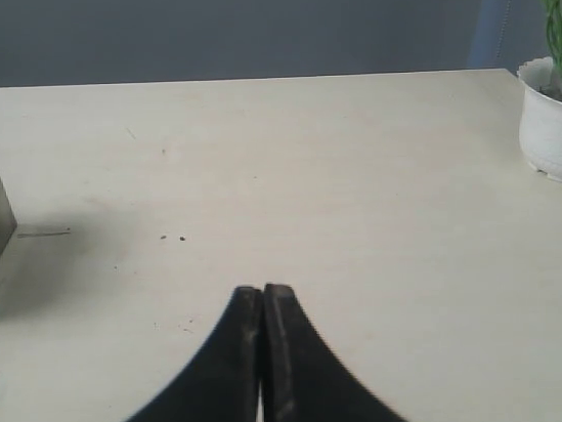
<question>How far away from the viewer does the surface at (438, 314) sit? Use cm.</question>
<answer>approximately 35.2 cm</answer>
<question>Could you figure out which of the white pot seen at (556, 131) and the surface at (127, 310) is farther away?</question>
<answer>the white pot seen at (556, 131)</answer>
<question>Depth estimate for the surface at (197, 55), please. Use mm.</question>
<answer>approximately 905 mm</answer>
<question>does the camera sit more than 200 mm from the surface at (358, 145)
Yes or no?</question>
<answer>yes</answer>
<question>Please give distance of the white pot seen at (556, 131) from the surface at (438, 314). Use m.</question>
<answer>approximately 0.226 m</answer>
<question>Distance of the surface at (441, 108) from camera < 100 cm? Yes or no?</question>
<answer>yes</answer>
